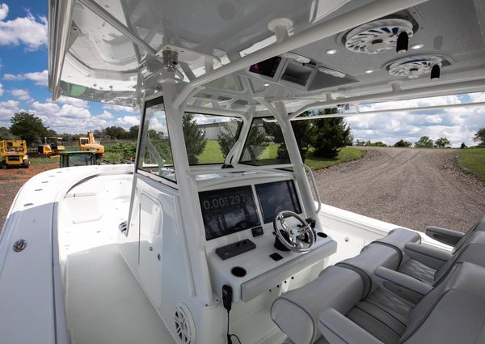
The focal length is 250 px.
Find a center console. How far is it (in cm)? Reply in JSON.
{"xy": [254, 236], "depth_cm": 198.4}
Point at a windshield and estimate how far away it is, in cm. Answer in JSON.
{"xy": [156, 143], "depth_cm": 220.4}
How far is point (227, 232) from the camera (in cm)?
189.5
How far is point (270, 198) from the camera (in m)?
2.238
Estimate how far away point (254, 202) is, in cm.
211.0
